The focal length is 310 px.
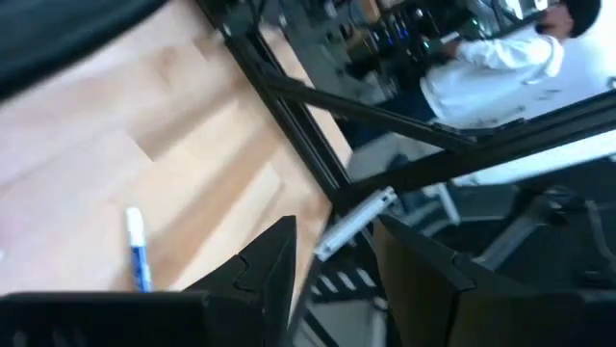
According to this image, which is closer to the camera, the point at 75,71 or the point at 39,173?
the point at 39,173

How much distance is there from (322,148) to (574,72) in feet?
11.888

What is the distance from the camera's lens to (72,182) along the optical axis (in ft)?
0.751

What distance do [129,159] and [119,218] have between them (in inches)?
2.10

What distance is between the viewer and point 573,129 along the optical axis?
1.157 feet

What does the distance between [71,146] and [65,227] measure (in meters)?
0.063

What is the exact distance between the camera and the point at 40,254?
20.1cm

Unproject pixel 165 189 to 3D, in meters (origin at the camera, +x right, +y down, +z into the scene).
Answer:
(-0.135, 0.012, 0.288)

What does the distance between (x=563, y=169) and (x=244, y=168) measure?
103.28 inches

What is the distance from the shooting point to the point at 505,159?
1.292ft

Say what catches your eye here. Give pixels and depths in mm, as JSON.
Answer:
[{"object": "blue-capped marker", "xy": [138, 249], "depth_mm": 247}]

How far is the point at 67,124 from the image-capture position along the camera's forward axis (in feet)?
0.783

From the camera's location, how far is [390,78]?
2.769 meters

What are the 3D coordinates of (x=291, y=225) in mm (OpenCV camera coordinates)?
(-6, 15, 95)

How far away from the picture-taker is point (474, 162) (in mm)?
410

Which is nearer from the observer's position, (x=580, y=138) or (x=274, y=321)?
(x=274, y=321)

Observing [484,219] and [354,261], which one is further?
[484,219]

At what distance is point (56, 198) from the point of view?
21.8cm
